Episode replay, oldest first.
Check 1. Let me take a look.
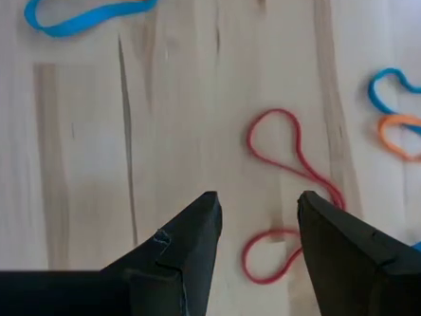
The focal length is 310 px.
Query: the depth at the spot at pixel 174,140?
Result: Around 17.6 cm.
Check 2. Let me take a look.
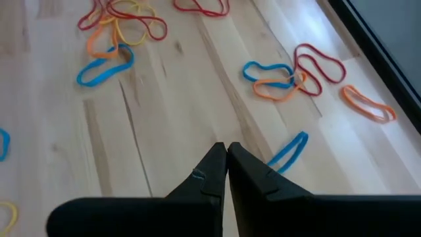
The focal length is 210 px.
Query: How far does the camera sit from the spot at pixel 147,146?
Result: Close to 23.4 cm.
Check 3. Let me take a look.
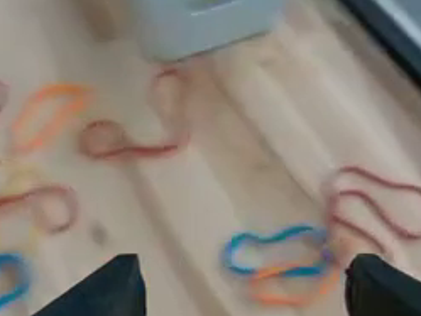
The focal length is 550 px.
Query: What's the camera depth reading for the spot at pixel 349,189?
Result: Roughly 40.7 cm.
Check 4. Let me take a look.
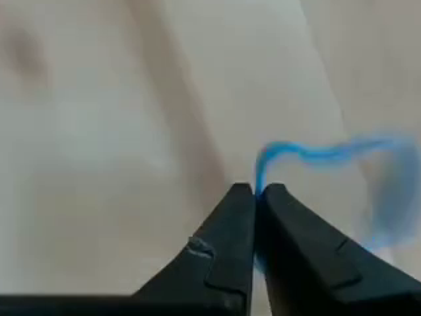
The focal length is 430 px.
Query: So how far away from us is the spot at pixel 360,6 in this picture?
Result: It's roughly 14.2 cm from the lens.
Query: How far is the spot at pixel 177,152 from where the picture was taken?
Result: I'd estimate 14.3 cm.
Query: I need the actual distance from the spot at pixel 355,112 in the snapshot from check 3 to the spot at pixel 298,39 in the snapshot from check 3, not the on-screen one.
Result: It comes to 8.7 cm.
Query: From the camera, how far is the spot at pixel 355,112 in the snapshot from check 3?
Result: The camera is 44.3 cm from the spot at pixel 355,112 in the snapshot from check 3.
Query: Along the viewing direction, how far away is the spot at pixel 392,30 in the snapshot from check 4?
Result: Roughly 14.3 cm from the viewpoint.
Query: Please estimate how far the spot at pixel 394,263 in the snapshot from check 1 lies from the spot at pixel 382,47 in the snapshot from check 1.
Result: approx 18.5 cm
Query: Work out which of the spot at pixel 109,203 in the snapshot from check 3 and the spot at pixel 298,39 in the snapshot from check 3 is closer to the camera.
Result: I'd say the spot at pixel 109,203 in the snapshot from check 3.
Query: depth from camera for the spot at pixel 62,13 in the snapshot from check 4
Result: Somewhere near 14.0 cm.
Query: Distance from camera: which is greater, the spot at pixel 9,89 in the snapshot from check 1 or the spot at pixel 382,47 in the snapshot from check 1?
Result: The farther one is the spot at pixel 382,47 in the snapshot from check 1.
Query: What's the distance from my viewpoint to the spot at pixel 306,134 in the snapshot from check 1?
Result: I'd estimate 18.8 cm.
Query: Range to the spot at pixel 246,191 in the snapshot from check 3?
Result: It's 40.7 cm away.
